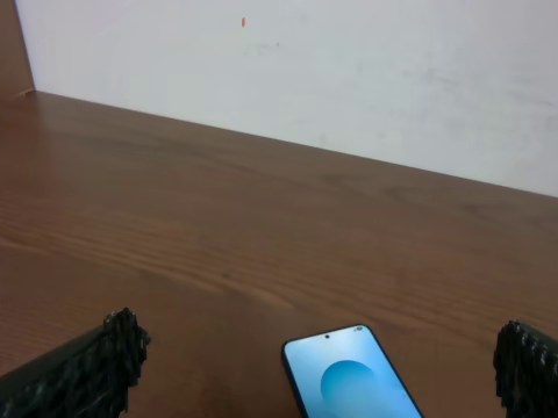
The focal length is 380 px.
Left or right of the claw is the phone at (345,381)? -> Right
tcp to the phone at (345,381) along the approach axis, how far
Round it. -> 11 cm
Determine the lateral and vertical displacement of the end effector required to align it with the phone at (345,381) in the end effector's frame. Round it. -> Right: 2 cm, down: 15 cm
